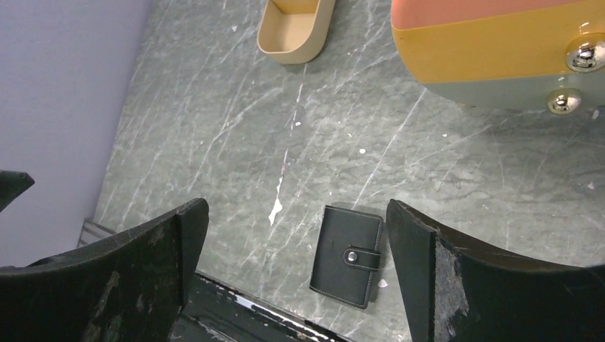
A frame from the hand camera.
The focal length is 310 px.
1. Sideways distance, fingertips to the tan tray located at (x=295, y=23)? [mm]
left: 17 mm
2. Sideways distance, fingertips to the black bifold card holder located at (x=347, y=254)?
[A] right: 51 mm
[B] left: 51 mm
A
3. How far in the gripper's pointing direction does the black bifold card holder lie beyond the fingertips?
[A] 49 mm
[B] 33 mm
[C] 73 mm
C
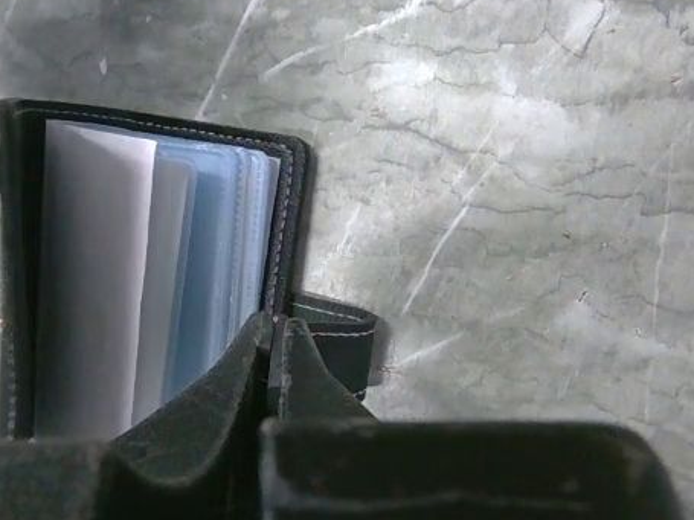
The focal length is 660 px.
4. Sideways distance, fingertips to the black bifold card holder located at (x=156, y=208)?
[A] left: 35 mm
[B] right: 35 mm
A
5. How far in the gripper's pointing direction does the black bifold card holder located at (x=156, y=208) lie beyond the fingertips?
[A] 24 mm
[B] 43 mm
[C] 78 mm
B
